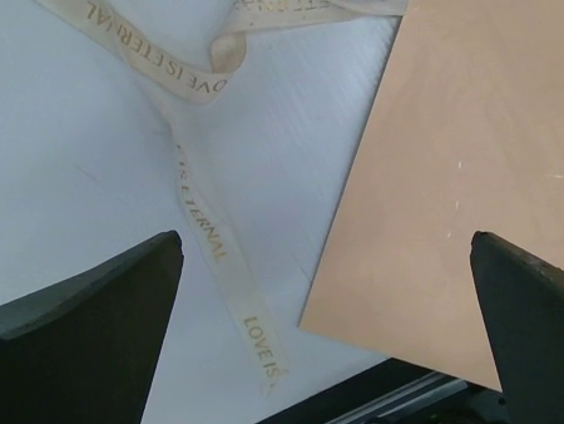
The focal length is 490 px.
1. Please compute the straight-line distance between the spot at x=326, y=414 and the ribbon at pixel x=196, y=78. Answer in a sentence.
It's about 26.4 centimetres.
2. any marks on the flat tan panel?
a few small whitish marks
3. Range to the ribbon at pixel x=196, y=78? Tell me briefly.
29.5 centimetres, roughly.
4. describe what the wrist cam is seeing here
A pale surface with a long cream ribbon curling across the left and top, and a flat tan panel or sheet on the right. Two dark gripper fingers come in from the left and right edges. Something dark with silvery strips is partly visible at the bottom.
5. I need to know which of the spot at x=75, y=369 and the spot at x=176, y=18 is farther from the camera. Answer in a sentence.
That's the spot at x=176, y=18.
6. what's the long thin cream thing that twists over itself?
a ribbon
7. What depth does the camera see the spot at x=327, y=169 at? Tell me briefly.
About 31.7 centimetres.
